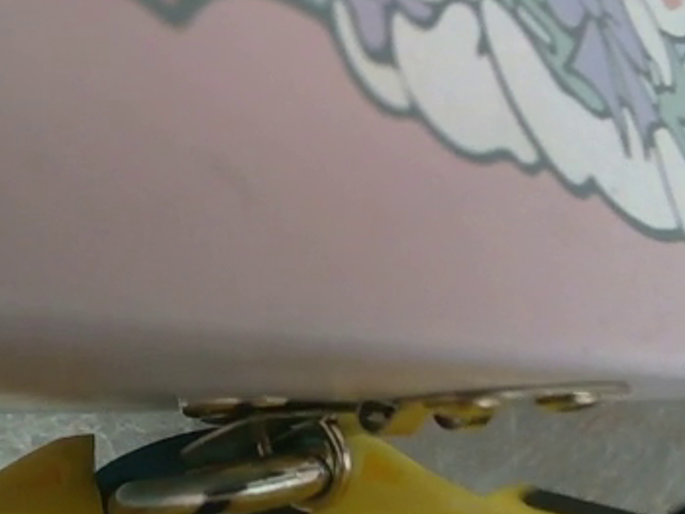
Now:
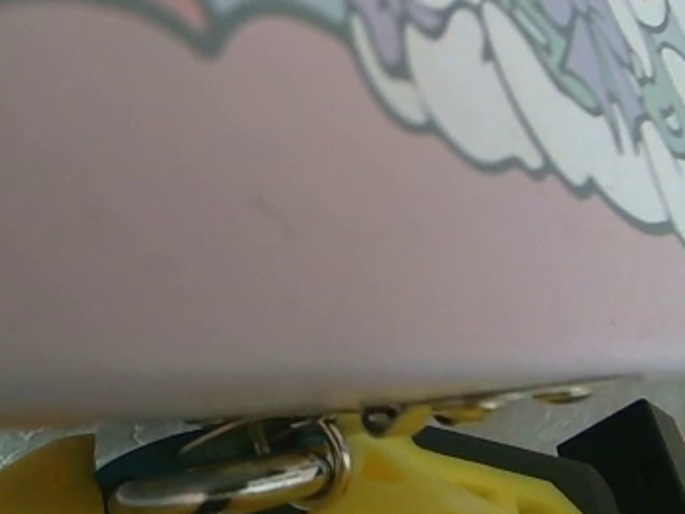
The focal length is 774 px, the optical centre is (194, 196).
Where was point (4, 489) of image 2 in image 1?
on the gripper
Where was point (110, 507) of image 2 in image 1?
on the gripper
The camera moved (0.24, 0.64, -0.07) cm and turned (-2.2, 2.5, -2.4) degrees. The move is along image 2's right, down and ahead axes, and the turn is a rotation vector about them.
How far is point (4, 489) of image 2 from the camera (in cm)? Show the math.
Same point in image 1: it moves with the camera, so can't triangulate
Depth by eye: about 7.8 cm
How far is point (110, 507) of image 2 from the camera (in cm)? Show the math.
Same point in image 1: it moves with the camera, so can't triangulate
Depth by eye: about 7.6 cm
